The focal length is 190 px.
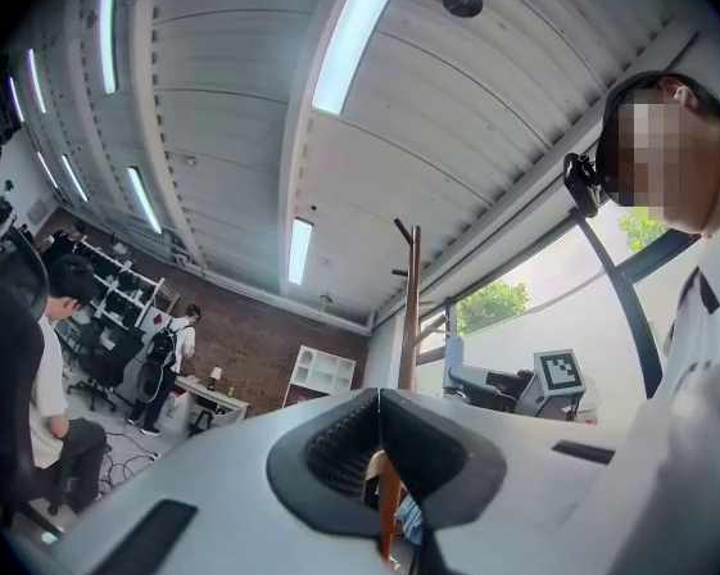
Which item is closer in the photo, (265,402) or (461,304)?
(461,304)

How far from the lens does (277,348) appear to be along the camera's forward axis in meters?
3.336

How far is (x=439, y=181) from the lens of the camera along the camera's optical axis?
153.0 cm

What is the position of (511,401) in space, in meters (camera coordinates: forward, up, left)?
(0.191, -0.153, -0.201)

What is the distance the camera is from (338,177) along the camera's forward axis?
1728 millimetres

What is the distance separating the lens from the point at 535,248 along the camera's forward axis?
1.389 metres

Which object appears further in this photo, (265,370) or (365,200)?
(265,370)

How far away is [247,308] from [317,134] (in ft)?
10.473

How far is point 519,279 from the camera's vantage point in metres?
1.523

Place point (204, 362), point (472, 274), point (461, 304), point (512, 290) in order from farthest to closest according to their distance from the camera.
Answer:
point (204, 362) > point (461, 304) > point (472, 274) > point (512, 290)

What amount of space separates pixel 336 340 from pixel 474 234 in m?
3.020

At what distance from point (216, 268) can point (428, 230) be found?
412.0cm

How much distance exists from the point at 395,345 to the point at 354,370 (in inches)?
45.85

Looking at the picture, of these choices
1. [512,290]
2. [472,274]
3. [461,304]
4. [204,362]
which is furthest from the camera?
[204,362]

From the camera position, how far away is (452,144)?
1.242 m

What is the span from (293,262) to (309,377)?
1.931 metres

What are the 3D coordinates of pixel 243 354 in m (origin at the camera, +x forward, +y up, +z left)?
(3.087, -1.166, 2.078)

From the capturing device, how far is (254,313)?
11.360 ft

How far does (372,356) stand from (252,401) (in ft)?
7.436

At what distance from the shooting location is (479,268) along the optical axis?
1870 mm

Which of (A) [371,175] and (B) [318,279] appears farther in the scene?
(B) [318,279]

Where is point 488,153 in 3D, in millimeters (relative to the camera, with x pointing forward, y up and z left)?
(1198, 1104, -1007)

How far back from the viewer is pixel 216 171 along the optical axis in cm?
183.4
